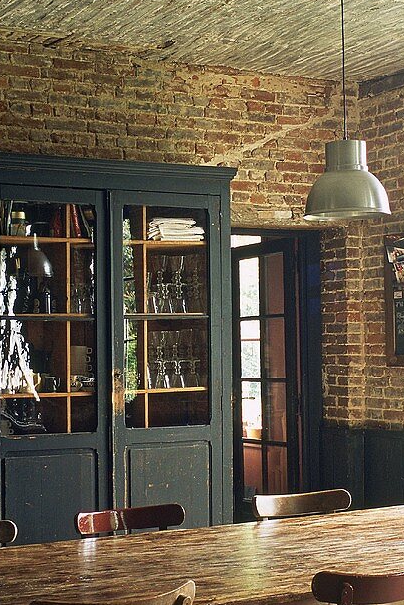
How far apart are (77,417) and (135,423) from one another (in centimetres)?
35

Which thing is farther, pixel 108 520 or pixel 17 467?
pixel 17 467

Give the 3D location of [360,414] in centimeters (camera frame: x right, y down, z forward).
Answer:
(107, 76, 702)

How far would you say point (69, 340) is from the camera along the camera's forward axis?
566 cm

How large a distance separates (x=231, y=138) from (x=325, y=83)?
858 millimetres

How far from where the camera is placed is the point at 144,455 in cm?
577

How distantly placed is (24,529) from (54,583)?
225 cm

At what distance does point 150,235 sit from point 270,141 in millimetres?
1342

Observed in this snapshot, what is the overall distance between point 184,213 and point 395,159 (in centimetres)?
163

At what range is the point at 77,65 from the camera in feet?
20.1

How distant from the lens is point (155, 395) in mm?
5855

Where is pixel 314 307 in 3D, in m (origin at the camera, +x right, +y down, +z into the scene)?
(0.79, 0.04, 7.31)

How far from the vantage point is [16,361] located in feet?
18.0

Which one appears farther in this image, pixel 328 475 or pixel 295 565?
pixel 328 475

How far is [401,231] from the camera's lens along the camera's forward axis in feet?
22.2

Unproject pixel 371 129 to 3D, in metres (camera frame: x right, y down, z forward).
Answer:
(1.14, -1.16, 7.03)

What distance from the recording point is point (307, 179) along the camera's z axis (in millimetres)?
6956

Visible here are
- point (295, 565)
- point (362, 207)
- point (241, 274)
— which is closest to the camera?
point (295, 565)

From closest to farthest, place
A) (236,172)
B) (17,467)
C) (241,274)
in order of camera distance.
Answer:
(17,467)
(236,172)
(241,274)

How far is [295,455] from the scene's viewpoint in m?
7.23

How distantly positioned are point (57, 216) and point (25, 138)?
582 mm

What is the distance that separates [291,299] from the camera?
289 inches

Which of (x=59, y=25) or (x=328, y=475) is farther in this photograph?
(x=328, y=475)
